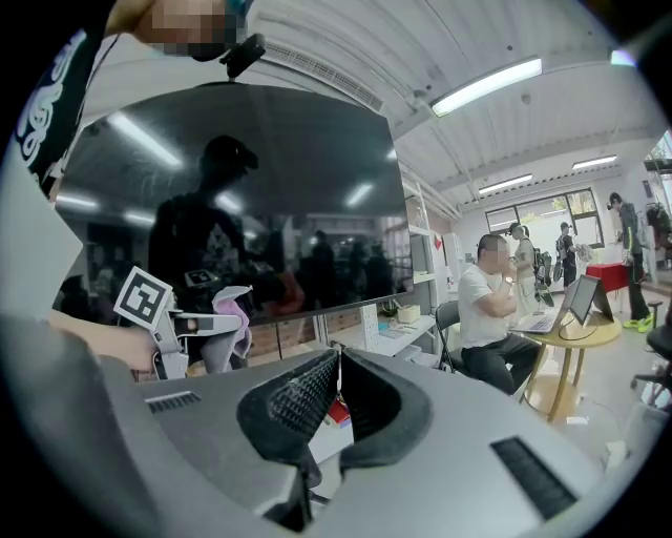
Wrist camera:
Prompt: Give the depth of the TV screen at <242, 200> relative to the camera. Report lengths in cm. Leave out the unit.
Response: 30

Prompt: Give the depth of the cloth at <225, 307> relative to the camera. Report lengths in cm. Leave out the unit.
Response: 23

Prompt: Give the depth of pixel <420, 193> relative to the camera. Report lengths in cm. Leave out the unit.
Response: 150

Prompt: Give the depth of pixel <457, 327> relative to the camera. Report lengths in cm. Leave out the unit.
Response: 131

